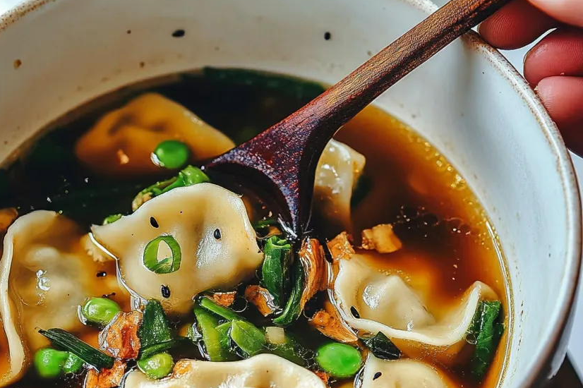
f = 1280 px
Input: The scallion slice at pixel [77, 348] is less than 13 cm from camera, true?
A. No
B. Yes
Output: A. No
